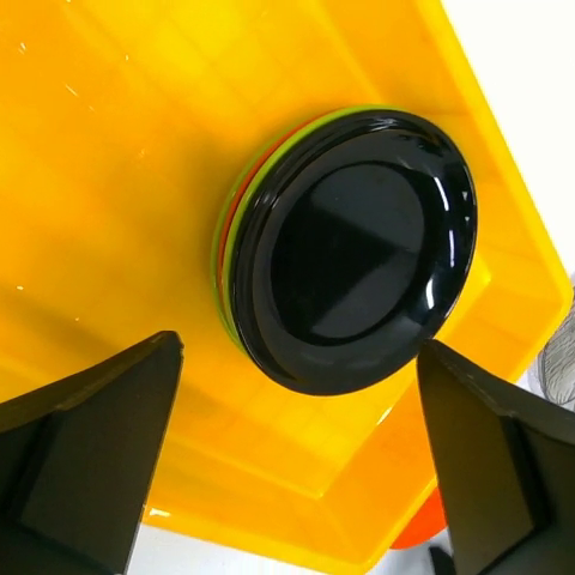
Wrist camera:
### Would a small pan to the left move the plastic bin at column 97, row 125 closer to the edge of the picture? Answer in JSON.
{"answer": "no"}

### Which side edge, right or left, could the plastic bin at column 97, row 125 reach only after the longer sideways trip? Answer in JSON.
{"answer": "right"}

